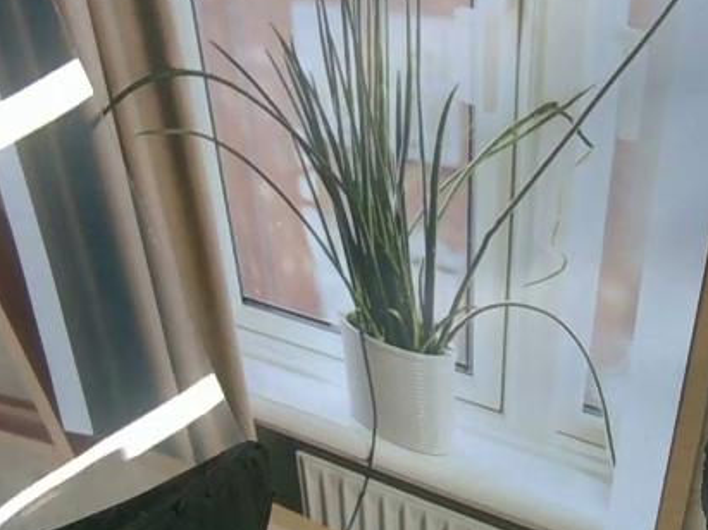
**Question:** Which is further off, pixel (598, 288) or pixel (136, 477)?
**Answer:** Pixel (136, 477).

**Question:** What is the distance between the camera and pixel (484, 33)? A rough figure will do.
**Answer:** 20 centimeters.

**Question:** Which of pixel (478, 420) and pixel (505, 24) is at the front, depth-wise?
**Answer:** Pixel (505, 24).

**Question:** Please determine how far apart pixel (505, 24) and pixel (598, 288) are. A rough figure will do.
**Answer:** 7 centimeters.

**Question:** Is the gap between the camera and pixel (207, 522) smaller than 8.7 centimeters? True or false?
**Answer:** False.

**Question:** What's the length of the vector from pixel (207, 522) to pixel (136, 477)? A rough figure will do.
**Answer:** 33 centimeters.

